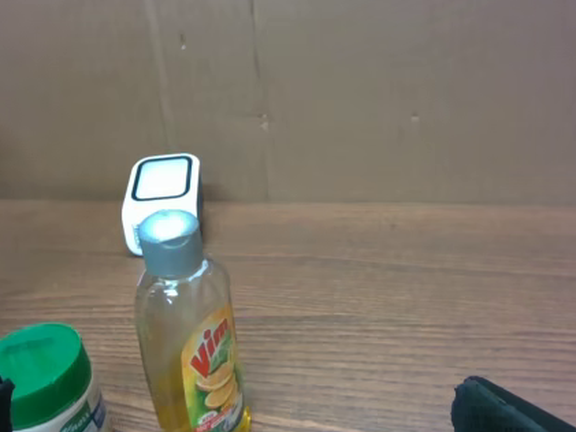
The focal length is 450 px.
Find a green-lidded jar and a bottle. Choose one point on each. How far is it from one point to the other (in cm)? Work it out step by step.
Green-lidded jar: pixel (62, 429), depth ≈ 25.2 cm
Bottle: pixel (186, 336), depth ≈ 22.7 cm
Difference across the image ≈ 9.5 cm
Depth difference = 25.2 - 22.7 = 2.5 cm
Total distance = sqrt(difference across the image^2 + depth difference^2) = sqrt(9.5^2 + 2.5^2) = 9.8 cm
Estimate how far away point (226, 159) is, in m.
0.641
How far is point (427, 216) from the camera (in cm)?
55.4
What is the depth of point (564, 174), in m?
0.522
